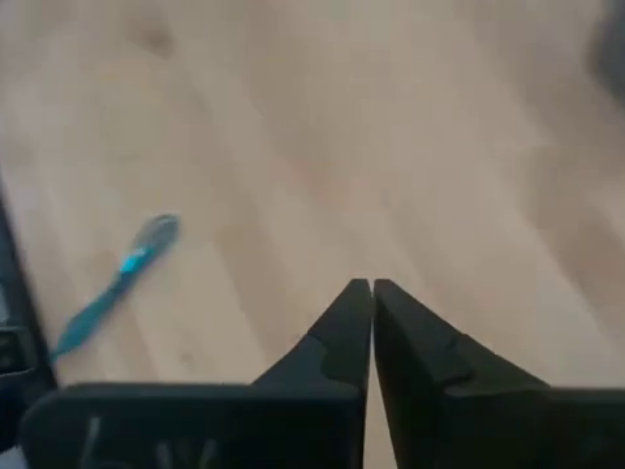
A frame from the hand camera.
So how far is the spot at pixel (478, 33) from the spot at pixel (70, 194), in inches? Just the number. 16.0
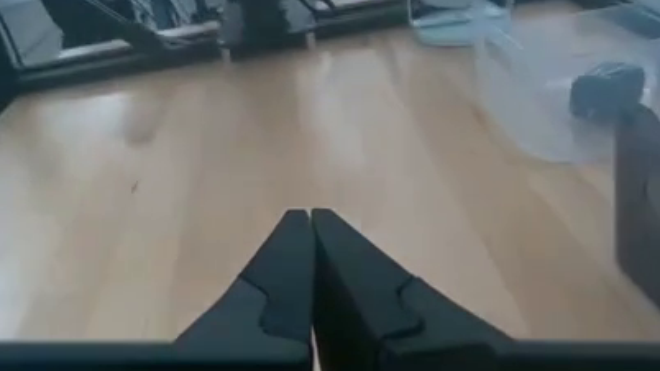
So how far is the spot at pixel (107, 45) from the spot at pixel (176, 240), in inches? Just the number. 16.9
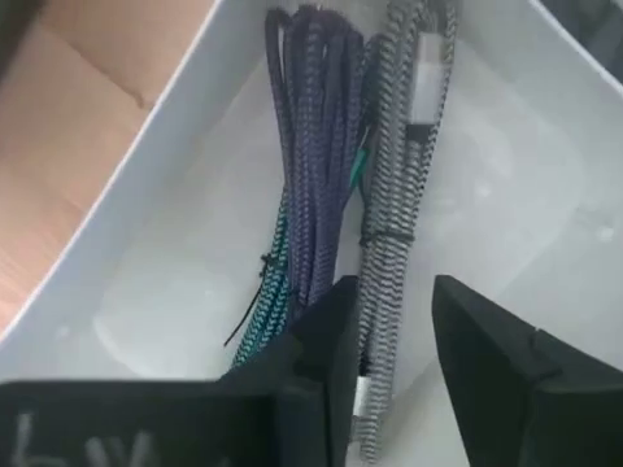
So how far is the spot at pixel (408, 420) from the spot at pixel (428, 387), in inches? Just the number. 0.6
